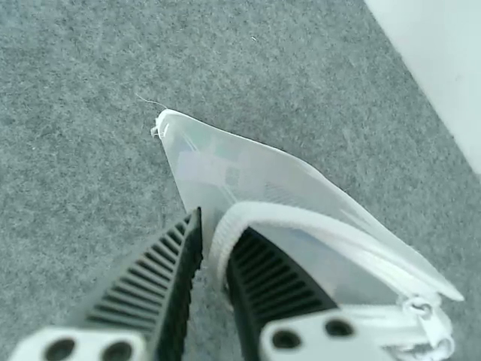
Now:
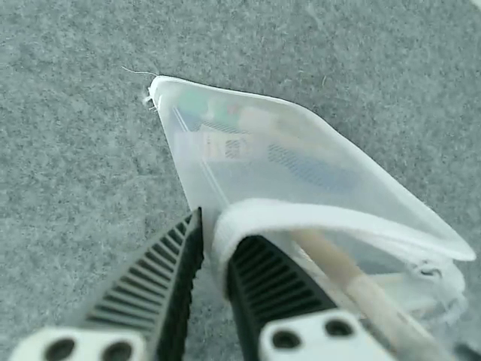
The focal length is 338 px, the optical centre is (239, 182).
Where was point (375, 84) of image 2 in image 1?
[383, 210]
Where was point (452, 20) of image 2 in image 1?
[455, 175]
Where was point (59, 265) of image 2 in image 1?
[55, 301]
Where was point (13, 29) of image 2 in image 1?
[97, 70]
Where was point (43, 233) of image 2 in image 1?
[52, 264]
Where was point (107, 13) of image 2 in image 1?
[182, 83]
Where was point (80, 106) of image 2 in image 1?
[130, 154]
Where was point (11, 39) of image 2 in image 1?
[92, 77]
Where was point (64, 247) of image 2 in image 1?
[66, 283]
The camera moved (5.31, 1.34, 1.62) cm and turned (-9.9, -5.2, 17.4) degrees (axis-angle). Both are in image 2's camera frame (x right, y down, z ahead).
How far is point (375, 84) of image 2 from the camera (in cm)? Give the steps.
Match in image 1: (383, 210)
Lens distortion: small
With the camera's turn undone = (383, 210) rotated by (9.9, 5.2, -17.4) degrees = (415, 100)
Parallax in x = 415 - 375 = 40 px
Pixels from centre = 415 - 239 = 176 px
Depth = (focal length * move right - pixels from centre * move ahead) / parallax = (338 * 5.31 - 176 * 1.62) / 40 = (1794.78 - 285.12) / 40 = 1509.66 / 40 = 37.7 cm
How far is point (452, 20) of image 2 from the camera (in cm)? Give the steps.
Match in image 1: (455, 175)
Lens distortion: small
With the camera's turn undone = (455, 175) rotated by (9.9, 5.2, -17.4) degrees = (487, 37)
Parallax in x = 487 - 452 = 35 px
Pixels from centre = 487 - 239 = 248 px
Depth = (focal length * move right - pixels from centre * move ahead) / parallax = (338 * 5.31 - 248 * 1.62) / 35 = (1794.78 - 401.76) / 35 = 1393.02 / 35 = 39.8 cm
